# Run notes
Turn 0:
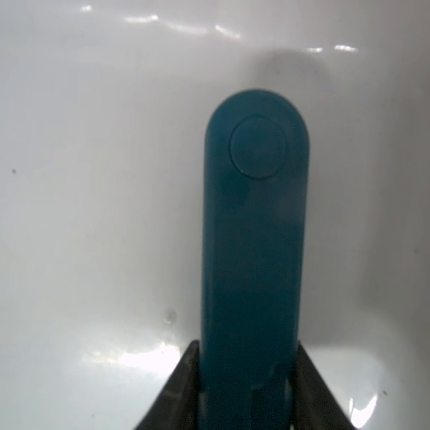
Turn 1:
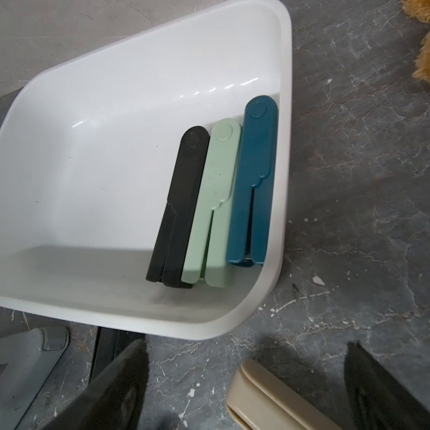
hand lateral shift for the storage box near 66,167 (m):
left by 0.250
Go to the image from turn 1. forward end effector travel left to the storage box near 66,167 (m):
0.255
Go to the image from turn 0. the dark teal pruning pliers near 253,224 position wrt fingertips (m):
right by 0.001, then up by 0.056, then back by 0.003
